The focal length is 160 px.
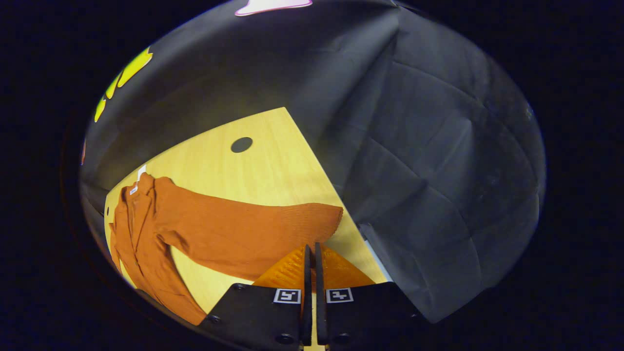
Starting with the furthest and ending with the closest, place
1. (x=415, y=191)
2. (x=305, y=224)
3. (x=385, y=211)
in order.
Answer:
(x=385, y=211), (x=415, y=191), (x=305, y=224)

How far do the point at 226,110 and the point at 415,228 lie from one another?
82.9 centimetres

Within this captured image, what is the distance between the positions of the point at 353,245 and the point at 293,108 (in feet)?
1.470

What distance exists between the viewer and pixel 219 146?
338 millimetres

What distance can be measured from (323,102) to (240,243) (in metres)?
0.484

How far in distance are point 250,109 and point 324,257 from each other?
1.489 feet

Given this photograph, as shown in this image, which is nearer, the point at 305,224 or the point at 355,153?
the point at 305,224

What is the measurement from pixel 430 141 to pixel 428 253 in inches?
20.47

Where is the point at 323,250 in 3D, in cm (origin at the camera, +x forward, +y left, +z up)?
(13.0, -1.0, -7.3)

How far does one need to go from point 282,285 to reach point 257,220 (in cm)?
16.3

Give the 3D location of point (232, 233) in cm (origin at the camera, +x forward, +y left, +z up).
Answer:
(20.7, 12.5, -9.5)

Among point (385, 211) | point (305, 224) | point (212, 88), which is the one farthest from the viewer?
point (385, 211)

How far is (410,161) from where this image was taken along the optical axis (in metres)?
0.477

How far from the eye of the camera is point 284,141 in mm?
337

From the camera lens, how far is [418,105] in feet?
1.211

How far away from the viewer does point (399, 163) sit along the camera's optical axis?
0.518 meters

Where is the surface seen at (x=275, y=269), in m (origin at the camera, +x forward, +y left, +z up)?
(0.097, 0.028, -0.076)

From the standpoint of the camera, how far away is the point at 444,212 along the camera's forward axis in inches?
15.65

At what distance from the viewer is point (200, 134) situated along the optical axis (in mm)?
374

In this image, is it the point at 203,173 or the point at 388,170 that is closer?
the point at 203,173

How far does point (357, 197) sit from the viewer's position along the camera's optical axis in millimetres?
759

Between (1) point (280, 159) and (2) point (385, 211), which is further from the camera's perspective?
(2) point (385, 211)

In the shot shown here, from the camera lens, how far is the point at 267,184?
0.269 m
